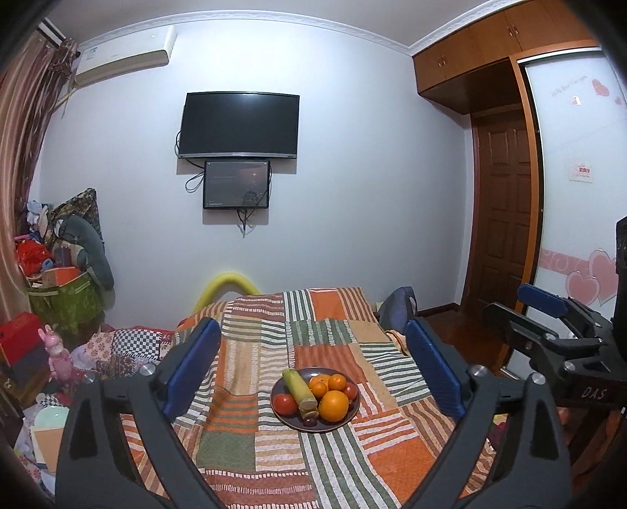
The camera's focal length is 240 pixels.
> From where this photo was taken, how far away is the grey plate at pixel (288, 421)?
about 1.3 feet
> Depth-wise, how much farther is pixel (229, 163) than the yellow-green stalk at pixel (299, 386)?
about 2.8 feet
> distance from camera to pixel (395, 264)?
about 6.1 feet
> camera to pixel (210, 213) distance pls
about 4.5 feet
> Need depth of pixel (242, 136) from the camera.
about 4.2 feet
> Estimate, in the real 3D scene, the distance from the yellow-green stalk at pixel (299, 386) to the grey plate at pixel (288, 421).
about 0.3 feet
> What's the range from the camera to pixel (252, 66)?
about 4.1 feet
